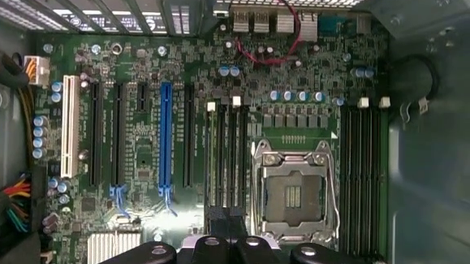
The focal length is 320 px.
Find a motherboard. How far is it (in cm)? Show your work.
Location: (157, 130)
Opposite edges: (34, 158), (340, 136)
Apparent size = √((340 − 34)² + (158 − 136)²) = 307 px
Actual size ≈ 27.5 cm
Distance = focal length × actual size / apparent size = 320 × 27.5 / 307 = 28.7 cm
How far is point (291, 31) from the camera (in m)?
0.269
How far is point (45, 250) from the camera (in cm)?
27.5
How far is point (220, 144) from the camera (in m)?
0.291
